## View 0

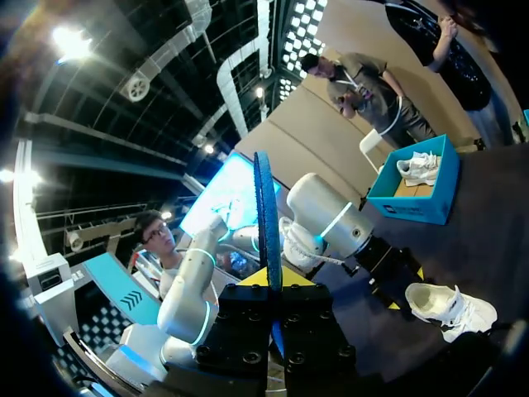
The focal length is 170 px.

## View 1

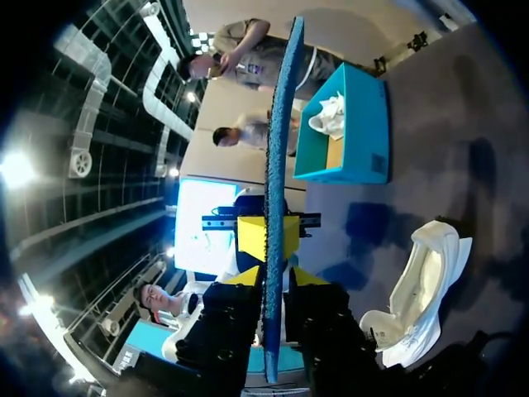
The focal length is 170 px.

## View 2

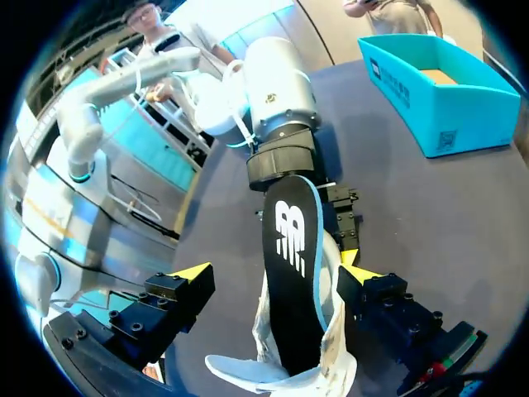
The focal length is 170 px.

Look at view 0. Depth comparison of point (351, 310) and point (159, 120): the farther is point (159, 120).
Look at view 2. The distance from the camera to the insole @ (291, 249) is 0.13 metres.
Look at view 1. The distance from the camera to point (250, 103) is 2.02 metres.
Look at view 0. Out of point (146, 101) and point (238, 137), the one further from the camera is point (238, 137).
